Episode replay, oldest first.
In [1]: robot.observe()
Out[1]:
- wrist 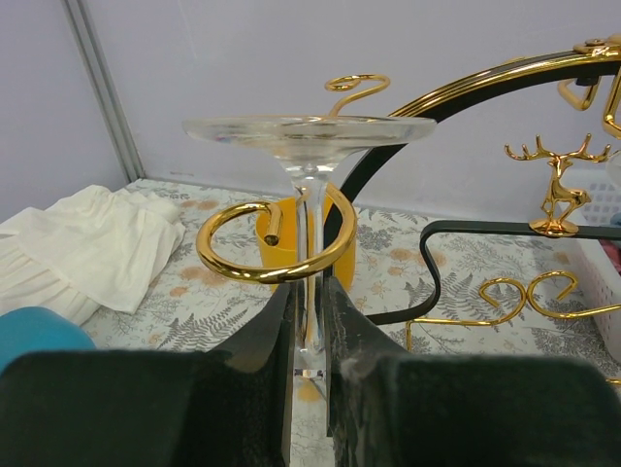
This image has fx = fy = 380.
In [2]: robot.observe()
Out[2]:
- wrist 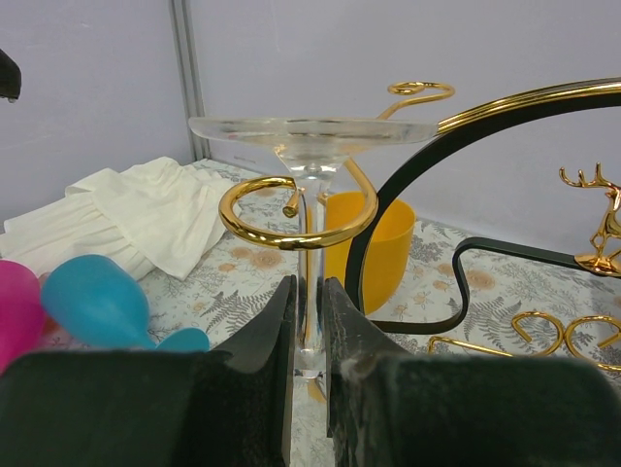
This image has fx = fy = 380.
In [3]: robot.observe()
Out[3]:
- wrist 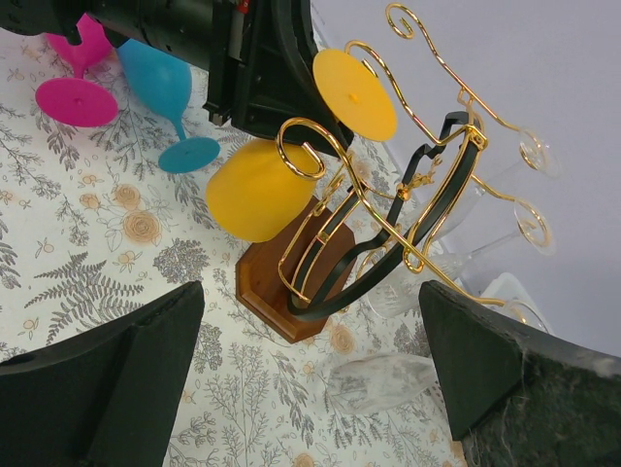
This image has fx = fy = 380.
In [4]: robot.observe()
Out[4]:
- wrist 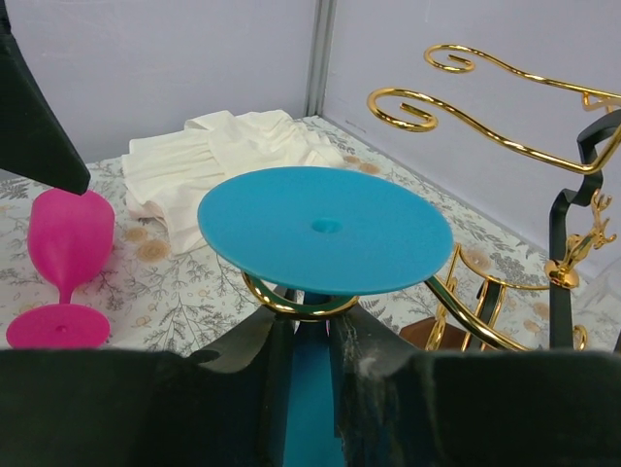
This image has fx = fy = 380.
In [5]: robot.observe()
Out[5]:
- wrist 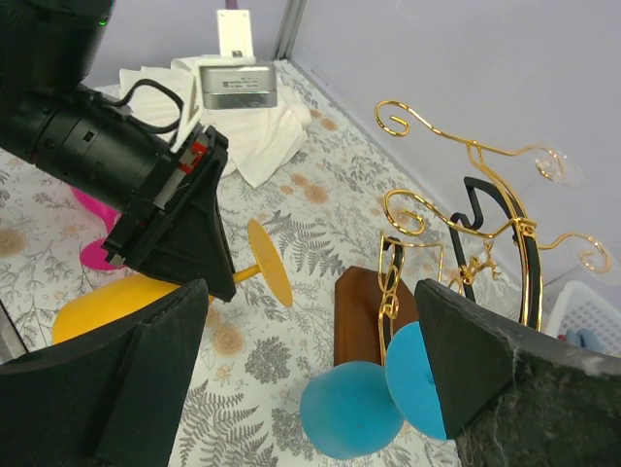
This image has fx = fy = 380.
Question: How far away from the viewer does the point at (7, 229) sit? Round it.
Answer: 46cm

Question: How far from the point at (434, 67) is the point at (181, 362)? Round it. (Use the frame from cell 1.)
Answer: 58cm

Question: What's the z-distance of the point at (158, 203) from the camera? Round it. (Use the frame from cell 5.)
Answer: 23cm

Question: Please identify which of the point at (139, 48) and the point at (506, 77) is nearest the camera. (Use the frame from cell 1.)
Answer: the point at (506, 77)

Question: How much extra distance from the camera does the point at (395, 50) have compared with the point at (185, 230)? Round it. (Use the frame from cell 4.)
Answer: 22cm

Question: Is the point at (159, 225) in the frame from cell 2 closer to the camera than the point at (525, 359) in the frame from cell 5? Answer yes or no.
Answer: no

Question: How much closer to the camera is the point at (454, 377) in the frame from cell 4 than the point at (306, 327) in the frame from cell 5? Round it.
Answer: 49cm

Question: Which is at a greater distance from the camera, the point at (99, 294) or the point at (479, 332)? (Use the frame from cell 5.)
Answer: the point at (99, 294)

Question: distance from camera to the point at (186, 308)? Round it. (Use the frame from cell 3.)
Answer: 13cm

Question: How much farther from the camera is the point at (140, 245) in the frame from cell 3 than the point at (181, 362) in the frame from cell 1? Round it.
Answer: 38cm

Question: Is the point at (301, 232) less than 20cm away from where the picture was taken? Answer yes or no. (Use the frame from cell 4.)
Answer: yes

